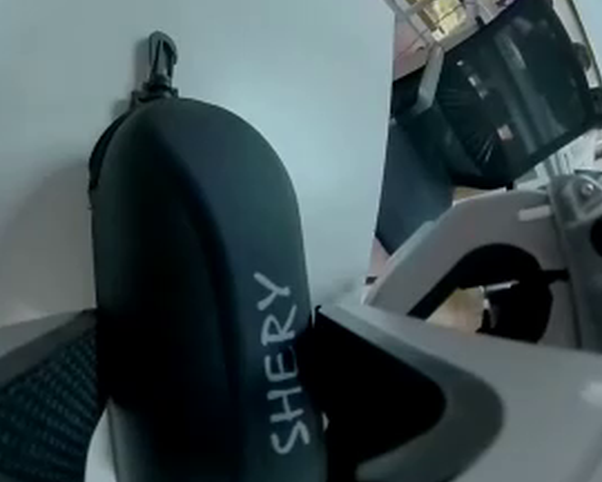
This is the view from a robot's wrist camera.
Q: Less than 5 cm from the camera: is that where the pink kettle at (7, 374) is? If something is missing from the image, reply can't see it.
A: can't see it
Q: Is it the spot at pixel (228, 97) or the spot at pixel (134, 184) that's farther from the camera?
A: The spot at pixel (228, 97).
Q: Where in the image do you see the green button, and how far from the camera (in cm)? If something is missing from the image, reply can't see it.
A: can't see it
Q: What's the camera depth reading for the case at (197, 320)? If something is missing from the image, reply can't see it.
A: About 10.4 cm.
